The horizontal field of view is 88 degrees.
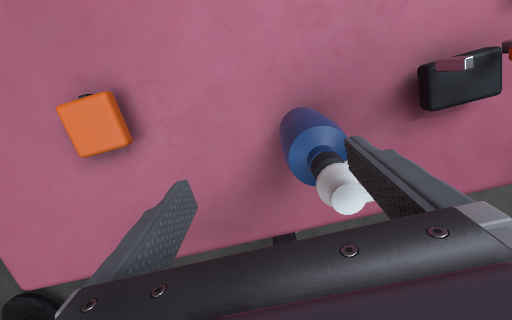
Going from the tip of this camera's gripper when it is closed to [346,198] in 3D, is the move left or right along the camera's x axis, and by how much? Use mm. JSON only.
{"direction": "right", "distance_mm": 60}

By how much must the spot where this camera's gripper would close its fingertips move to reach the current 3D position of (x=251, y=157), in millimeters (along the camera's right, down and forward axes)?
(-16, -15, 277)

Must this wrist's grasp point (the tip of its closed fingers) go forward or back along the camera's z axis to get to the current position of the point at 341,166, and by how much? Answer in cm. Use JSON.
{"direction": "forward", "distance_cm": 2.7}

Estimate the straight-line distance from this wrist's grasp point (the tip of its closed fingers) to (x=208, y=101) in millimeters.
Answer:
285

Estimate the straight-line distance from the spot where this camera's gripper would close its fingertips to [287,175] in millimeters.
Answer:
290

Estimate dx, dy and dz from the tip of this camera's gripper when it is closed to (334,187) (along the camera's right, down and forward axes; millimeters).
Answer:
(51, 10, 14)

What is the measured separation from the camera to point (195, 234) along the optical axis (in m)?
0.51

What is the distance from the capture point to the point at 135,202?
496 mm

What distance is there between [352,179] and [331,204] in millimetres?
29

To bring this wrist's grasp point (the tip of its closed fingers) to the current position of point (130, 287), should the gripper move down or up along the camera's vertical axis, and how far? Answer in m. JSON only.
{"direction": "down", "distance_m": 0.026}

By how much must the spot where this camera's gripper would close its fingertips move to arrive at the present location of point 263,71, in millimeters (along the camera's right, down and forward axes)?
(4, -150, 232)

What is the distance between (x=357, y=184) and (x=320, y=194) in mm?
34

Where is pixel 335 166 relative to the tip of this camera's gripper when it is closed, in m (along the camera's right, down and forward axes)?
(0.057, -0.005, 0.029)

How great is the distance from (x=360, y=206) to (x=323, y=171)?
4.0 centimetres

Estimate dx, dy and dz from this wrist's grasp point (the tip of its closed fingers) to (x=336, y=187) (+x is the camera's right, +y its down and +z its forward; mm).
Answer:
(52, 10, 12)

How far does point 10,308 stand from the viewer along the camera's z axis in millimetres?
1495

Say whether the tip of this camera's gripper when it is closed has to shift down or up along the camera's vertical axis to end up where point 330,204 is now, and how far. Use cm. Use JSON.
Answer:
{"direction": "down", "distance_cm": 2.7}

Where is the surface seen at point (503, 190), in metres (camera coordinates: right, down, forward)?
(1.194, 0.147, 1.274)

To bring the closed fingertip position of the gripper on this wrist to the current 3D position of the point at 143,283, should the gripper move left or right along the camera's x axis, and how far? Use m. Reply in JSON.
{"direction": "left", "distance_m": 0.040}

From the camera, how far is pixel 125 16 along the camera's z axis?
39.9 cm
